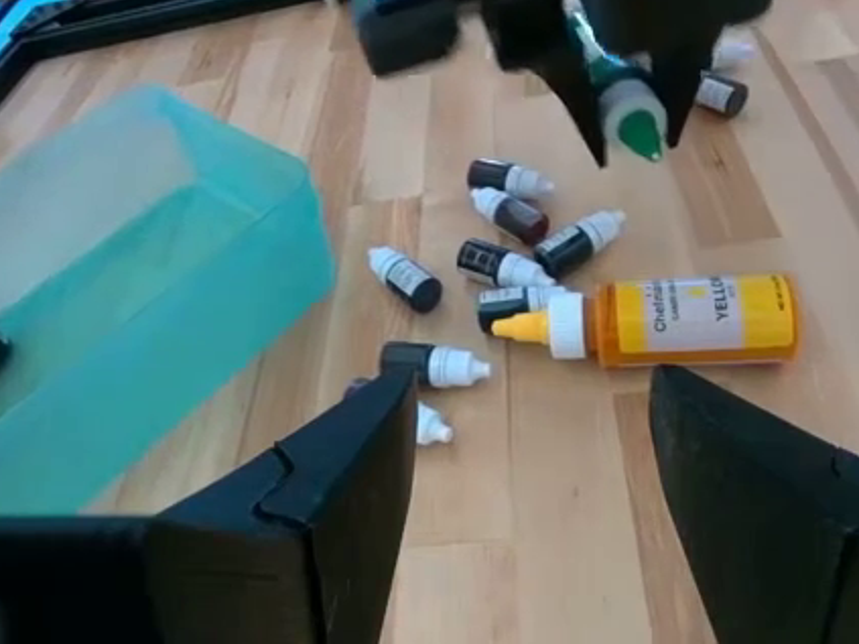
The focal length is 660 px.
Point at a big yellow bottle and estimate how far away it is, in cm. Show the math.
Pixel: (705, 319)
Edges: (492, 332), (796, 316)
Size in the image = sqrt((796 - 492)**2 + (332 - 316)**2) = 304 px
Real size ~ 12.0 cm
Distance from the camera = focal length * real size / size in the image = 660 * 12.0 / 304 = 26.1 cm
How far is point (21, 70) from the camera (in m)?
0.609
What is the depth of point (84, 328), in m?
0.363
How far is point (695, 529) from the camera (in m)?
0.089
